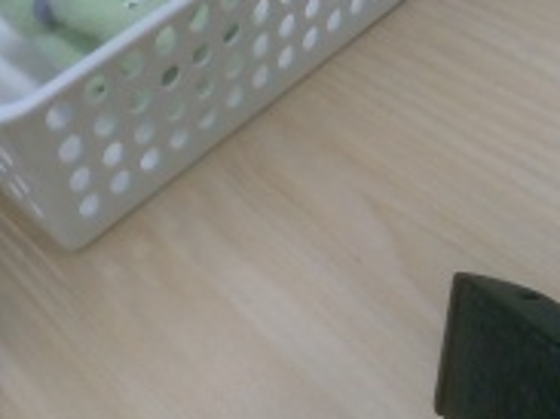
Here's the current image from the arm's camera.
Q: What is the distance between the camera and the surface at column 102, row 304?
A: It's roughly 0.238 metres from the lens.
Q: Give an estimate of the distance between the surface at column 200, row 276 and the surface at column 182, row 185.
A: Looks like 0.045 metres.
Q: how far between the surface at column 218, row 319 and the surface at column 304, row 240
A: Straight line: 0.045 metres.
